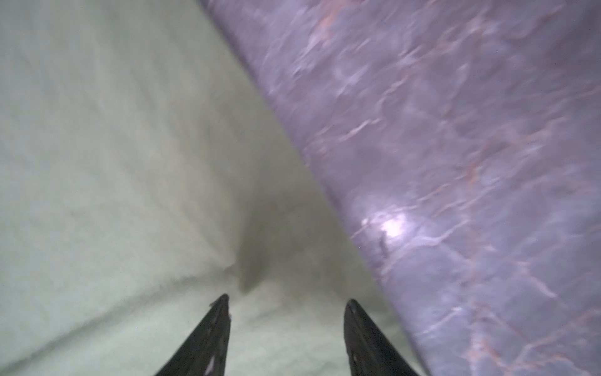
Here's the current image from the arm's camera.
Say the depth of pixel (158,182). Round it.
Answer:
approximately 10cm
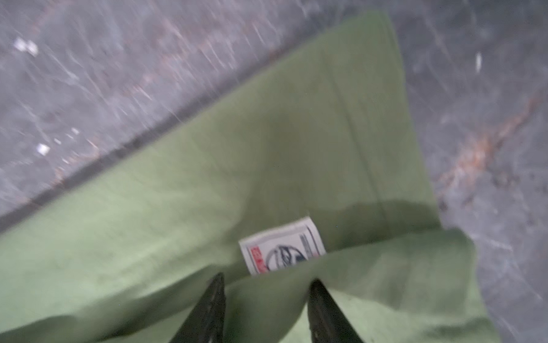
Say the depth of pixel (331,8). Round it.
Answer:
approximately 9cm
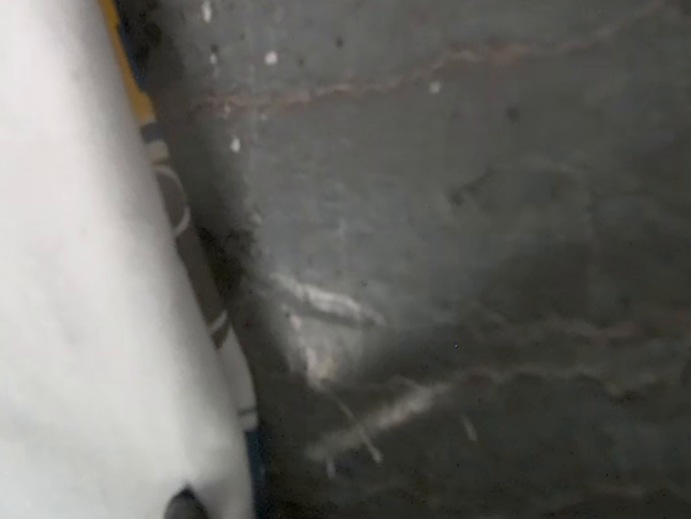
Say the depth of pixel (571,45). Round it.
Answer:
approximately 7cm
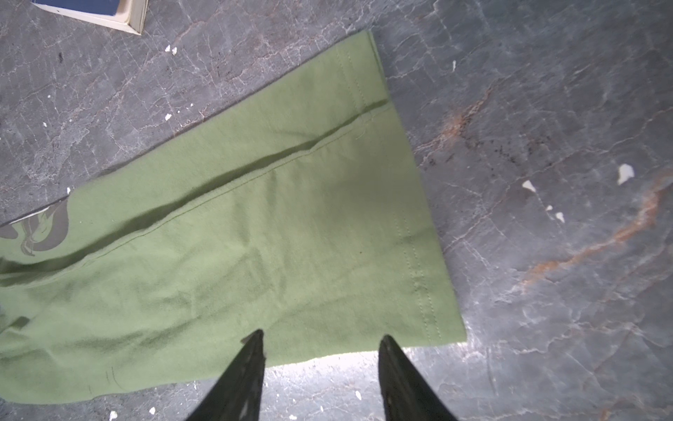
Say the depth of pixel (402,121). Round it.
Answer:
approximately 16cm
